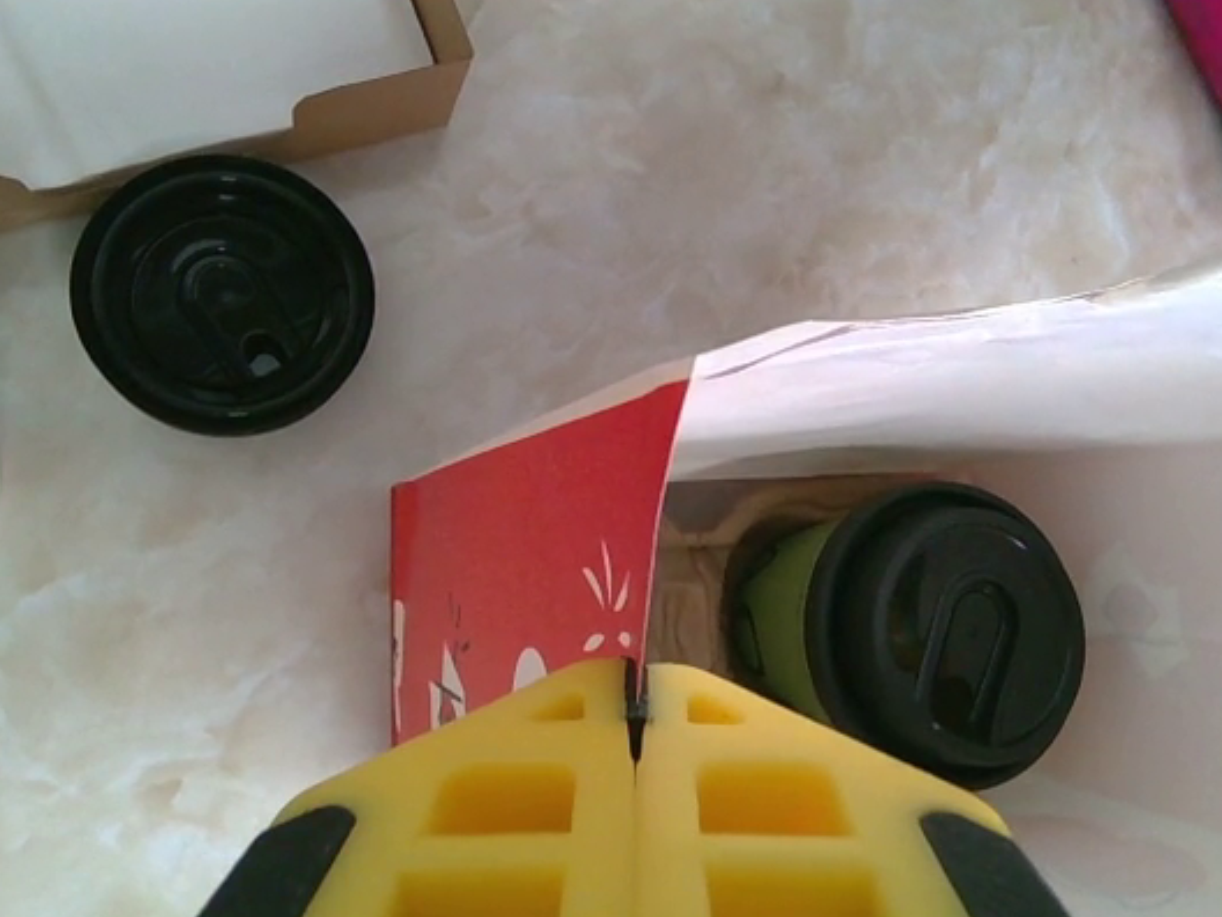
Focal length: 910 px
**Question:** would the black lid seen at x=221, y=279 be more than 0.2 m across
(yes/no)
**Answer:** No

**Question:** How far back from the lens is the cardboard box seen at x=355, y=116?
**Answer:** I'd say 0.31 m.

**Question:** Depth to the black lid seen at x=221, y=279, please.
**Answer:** Roughly 0.30 m from the viewpoint.

